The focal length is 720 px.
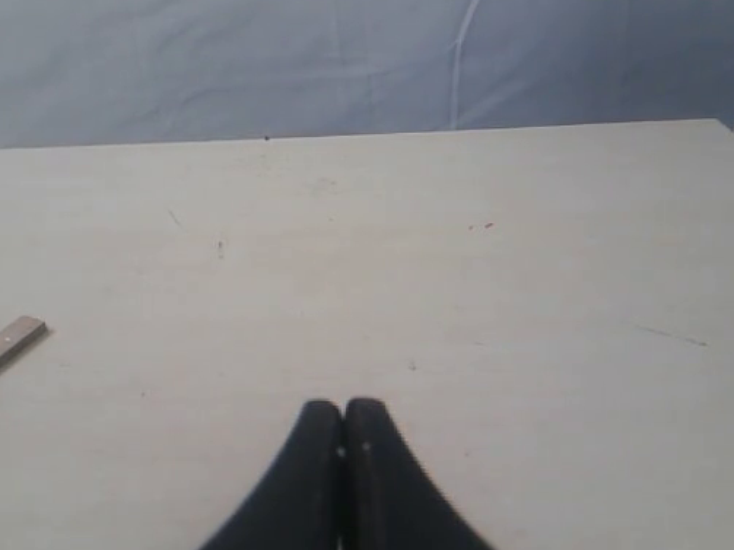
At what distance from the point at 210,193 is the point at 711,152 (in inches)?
16.63

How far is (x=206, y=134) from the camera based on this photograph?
82.3cm

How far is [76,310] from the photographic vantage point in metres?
0.444

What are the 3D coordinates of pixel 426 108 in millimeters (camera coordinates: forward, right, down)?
(823, 68, -191)

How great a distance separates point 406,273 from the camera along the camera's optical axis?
473mm

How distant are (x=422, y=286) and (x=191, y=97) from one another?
0.461 meters

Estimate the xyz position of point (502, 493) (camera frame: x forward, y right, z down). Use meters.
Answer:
(0.328, 0.061, 0.098)

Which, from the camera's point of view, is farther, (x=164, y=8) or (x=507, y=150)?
(x=164, y=8)

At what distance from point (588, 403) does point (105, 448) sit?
0.242 metres

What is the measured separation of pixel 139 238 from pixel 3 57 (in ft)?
1.310

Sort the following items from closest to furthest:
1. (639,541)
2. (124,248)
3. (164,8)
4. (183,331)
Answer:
1. (639,541)
2. (183,331)
3. (124,248)
4. (164,8)

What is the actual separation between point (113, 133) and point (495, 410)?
616mm

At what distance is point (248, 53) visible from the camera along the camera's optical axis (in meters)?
0.782

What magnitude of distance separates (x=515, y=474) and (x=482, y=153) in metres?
0.354

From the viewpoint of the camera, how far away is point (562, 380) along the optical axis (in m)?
0.388

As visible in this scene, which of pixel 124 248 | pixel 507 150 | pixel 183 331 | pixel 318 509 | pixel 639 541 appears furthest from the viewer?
pixel 507 150

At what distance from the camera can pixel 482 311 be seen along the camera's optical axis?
0.440m

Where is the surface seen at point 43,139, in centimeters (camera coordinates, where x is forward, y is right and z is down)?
(81.6, -37.0, -15.5)

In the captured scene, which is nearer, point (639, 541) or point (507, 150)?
point (639, 541)

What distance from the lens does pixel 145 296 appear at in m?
0.454

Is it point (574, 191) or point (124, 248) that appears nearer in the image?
point (124, 248)

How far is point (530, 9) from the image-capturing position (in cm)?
77.3

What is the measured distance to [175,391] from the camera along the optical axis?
0.382m
